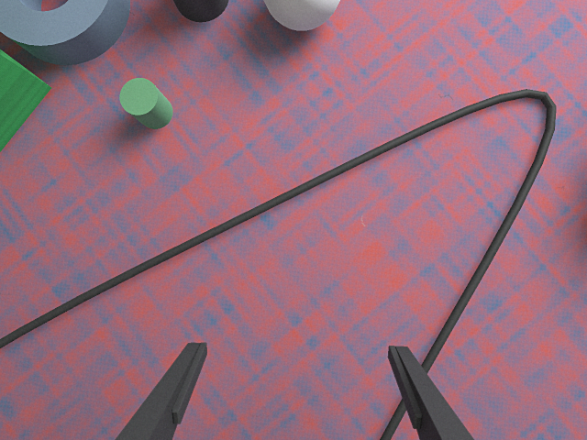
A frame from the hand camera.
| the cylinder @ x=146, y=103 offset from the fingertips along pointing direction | 7.3 cm |
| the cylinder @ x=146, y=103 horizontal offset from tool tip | 7.3 cm left |
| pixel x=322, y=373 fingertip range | 6.6 cm |
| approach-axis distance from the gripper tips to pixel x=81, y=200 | 7.6 cm |
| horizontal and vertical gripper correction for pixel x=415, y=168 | 6.0 cm right, 5.1 cm up |
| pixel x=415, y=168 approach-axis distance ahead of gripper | 8.2 cm |
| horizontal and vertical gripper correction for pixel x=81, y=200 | 11.4 cm left, 3.4 cm up |
